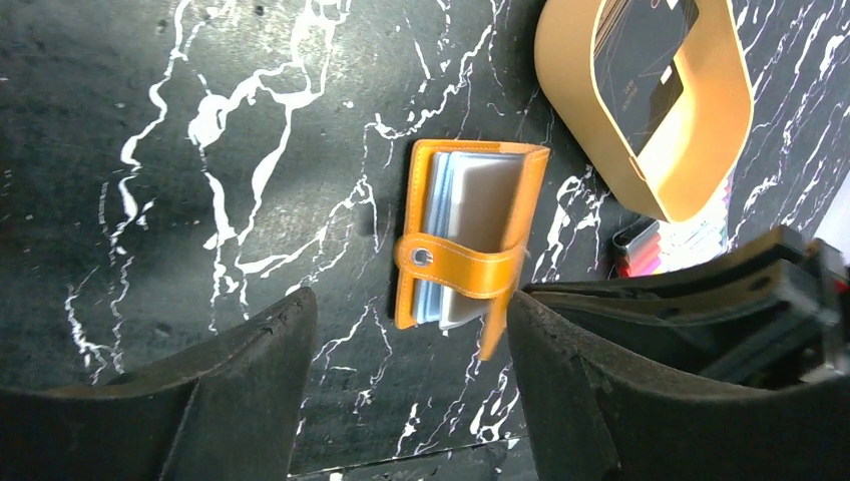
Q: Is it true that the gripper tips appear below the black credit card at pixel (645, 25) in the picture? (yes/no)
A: yes
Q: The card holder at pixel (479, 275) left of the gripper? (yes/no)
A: no
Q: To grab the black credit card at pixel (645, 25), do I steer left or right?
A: right
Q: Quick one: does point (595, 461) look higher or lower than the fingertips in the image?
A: lower
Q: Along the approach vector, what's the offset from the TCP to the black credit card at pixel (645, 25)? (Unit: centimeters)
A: 15.1 cm
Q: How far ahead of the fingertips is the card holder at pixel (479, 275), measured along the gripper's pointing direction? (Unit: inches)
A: 1.2 in
